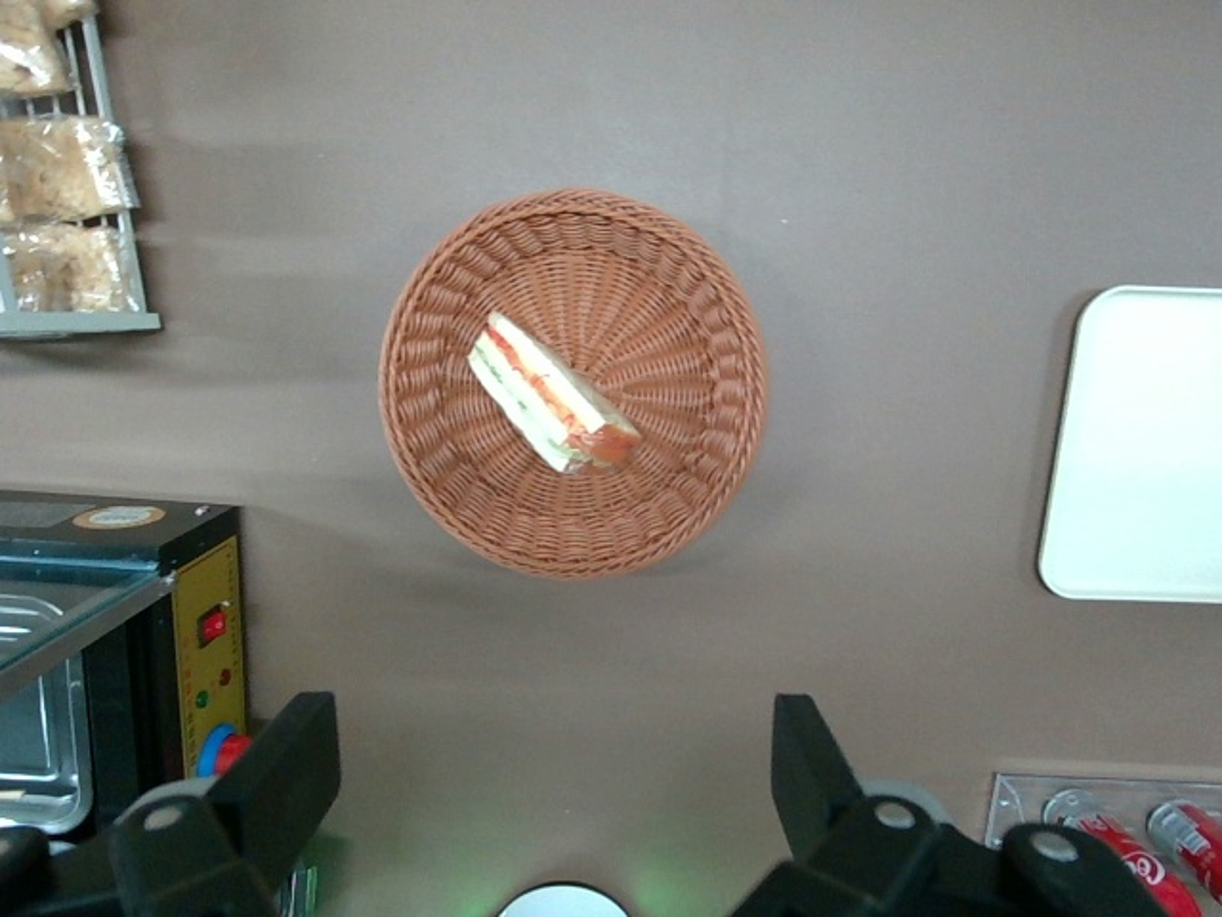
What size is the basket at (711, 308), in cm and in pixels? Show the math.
Actual size: about 29.0 cm
Edge pixels: (436, 247), (711, 522)
Apparent size = sqrt((711 - 436)^2 + (522 - 247)^2) = 389 px
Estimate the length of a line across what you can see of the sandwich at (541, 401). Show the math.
Actual size: about 5.4 cm
Edge pixels: (517, 428), (569, 372)
Apparent size = sqrt((569 - 517)^2 + (428 - 372)^2) = 76 px
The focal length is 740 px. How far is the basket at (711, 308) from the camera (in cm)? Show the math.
Distance = focal length * actual size / apparent size = 740 * 29.0 / 389 = 55.2 cm
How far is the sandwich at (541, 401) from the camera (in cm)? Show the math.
Distance = focal length * actual size / apparent size = 740 * 5.4 / 76 = 52.6 cm
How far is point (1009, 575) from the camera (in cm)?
64.4
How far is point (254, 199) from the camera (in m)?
0.580
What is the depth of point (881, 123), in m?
0.566
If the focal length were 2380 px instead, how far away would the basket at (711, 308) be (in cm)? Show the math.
Distance = focal length * actual size / apparent size = 2380 * 29.0 / 389 = 177.4 cm
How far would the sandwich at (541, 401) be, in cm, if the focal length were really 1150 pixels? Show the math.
Distance = focal length * actual size / apparent size = 1150 * 5.4 / 76 = 81.7 cm
